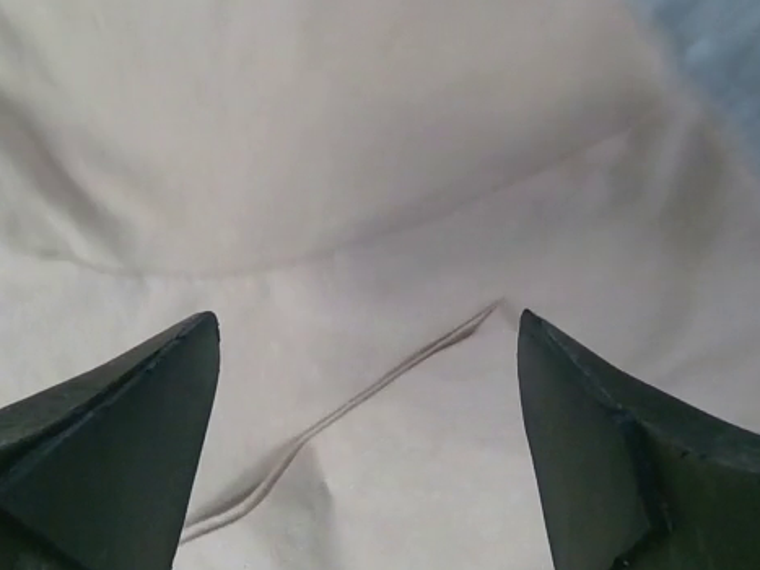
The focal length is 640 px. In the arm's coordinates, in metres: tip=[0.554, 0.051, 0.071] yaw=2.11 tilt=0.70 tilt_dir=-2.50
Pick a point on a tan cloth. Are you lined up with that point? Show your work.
Tan cloth: pixel (111, 100)
Going straight down, the gripper lands at: (387, 280)
Gap right in the picture ~ -0.084 m
Gap up in the picture ~ 0.056 m
Picture right, in the arm's axes = (cos(yaw), sin(yaw)) = (cos(2.11), sin(2.11)) = (-0.513, 0.858)
Picture up, in the arm's axes = (-sin(yaw), cos(yaw)) = (-0.858, -0.513)
Move = gap right * picture right + gap up * picture up = -0.084 * (-0.513, 0.858) + 0.056 * (-0.858, -0.513) = (-0.005, -0.101) m
Goal = tip + move = (0.554, 0.051) + (-0.005, -0.101) = (0.549, -0.050) m
Length of the move = sqrt((-0.005)**2 + (-0.101)**2) = 0.101 m
Lined up (within 0.02 m)? 0.101 >= 0.02, so no
